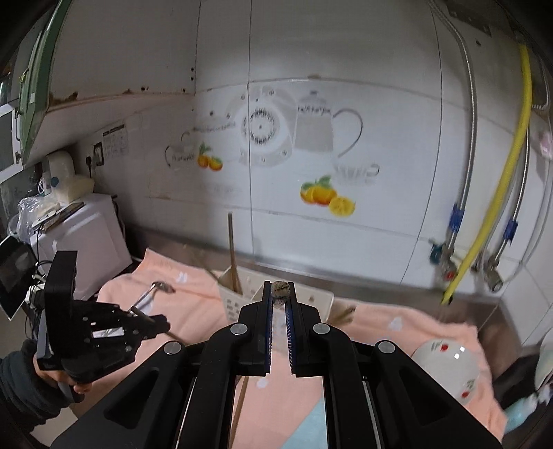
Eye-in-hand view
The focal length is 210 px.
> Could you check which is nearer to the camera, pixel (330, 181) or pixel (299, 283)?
pixel (330, 181)
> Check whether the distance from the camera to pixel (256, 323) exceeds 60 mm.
Yes
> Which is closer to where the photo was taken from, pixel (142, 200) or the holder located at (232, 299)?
holder located at (232, 299)
